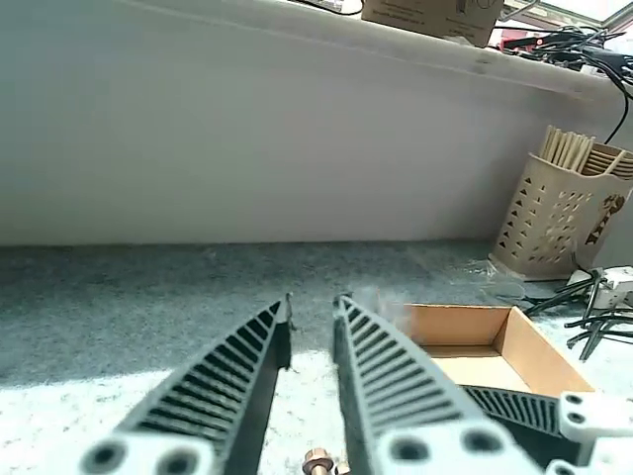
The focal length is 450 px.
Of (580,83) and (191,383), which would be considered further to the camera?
(580,83)

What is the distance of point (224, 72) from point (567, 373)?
0.415 metres

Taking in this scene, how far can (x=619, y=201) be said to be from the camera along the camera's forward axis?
0.594m

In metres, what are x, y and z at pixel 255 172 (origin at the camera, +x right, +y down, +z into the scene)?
(-0.069, -0.074, 0.510)

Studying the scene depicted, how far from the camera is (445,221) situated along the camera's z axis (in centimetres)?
66.0

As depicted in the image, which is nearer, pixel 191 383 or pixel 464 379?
pixel 191 383

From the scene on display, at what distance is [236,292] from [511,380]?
0.902 feet

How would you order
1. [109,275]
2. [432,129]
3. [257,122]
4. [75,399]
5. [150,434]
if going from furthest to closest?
[432,129], [257,122], [109,275], [75,399], [150,434]

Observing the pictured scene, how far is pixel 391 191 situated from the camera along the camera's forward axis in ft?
1.955

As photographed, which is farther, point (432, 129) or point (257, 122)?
point (432, 129)

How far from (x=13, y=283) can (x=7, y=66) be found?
187mm

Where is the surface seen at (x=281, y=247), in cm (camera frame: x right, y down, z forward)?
(-4.4, 1.3, 55.4)

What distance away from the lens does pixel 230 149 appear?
486mm

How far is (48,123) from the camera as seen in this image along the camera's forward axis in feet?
1.342

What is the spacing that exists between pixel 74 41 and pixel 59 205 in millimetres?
158

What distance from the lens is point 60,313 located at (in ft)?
1.243

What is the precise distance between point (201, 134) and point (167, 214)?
0.098m

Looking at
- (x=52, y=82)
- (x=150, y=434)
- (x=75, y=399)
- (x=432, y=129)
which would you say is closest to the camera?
(x=150, y=434)

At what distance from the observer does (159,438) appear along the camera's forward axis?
2.91 inches

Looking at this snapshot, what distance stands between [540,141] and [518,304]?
0.259 metres

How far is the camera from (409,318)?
1.349ft

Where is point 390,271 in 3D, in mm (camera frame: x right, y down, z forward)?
(92, 42, 556)

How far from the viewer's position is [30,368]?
12.66 inches
